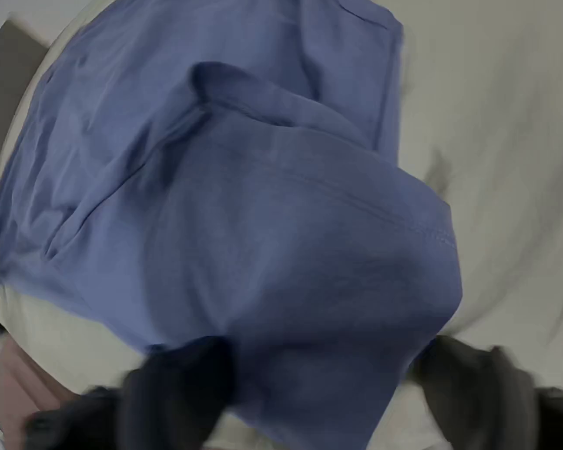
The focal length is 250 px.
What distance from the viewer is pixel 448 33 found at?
0.286 ft

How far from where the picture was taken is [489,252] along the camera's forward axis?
3.05 inches

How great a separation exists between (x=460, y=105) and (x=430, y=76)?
20mm

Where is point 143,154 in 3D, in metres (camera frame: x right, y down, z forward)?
(-0.081, -0.040, 0.127)

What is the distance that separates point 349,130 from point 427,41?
7.2cm

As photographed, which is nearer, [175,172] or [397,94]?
[397,94]

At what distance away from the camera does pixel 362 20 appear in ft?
0.345

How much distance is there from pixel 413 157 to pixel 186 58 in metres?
0.156

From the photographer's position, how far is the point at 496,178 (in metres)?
0.075

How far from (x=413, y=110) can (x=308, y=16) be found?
88 mm

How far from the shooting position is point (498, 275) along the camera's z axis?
0.076m

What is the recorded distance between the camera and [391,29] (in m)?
0.099

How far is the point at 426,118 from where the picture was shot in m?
0.086

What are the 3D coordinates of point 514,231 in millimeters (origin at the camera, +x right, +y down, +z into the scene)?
(100, 2, 74)

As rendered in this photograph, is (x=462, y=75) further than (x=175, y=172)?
No

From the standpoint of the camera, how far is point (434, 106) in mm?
86

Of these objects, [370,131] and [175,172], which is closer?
[370,131]

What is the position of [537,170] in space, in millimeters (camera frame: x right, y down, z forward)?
(113, -27, 68)

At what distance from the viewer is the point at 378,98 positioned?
9.7 cm

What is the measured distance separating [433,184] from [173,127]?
0.131 meters
